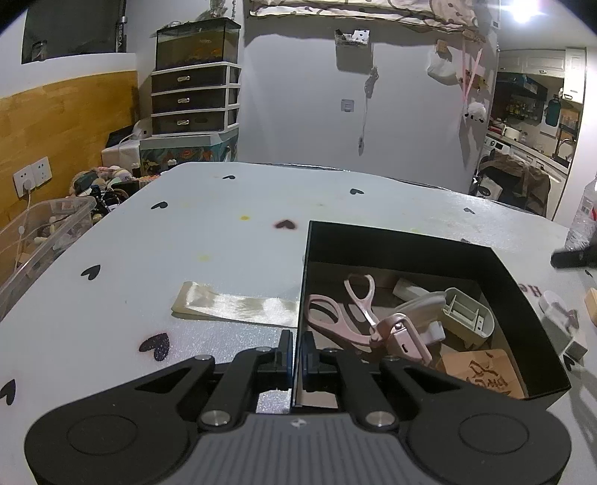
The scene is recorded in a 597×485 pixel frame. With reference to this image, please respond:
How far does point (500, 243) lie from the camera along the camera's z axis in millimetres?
408

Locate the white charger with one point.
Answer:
[555,325]

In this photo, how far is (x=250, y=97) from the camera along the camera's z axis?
1.03m

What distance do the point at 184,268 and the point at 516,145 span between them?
297.3 cm

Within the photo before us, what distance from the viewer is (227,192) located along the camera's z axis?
46.3cm

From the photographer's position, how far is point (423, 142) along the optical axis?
105.0 cm

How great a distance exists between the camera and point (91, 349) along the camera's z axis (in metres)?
0.19

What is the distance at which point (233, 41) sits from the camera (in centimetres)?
80.4

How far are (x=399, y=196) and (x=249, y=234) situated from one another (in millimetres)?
323

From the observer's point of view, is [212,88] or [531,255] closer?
[531,255]

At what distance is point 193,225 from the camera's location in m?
0.37

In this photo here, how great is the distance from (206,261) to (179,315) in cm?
8.5

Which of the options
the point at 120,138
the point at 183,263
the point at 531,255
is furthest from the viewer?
the point at 120,138

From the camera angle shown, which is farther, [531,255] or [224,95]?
[224,95]

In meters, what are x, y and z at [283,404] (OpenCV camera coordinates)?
(-0.010, 0.091, 0.176)

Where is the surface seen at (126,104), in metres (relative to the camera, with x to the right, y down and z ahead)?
(-0.805, -0.788, 0.944)

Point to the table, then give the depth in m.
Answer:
[224, 231], 0.356 m

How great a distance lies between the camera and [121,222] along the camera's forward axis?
0.37 m

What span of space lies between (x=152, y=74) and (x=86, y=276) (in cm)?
98.8
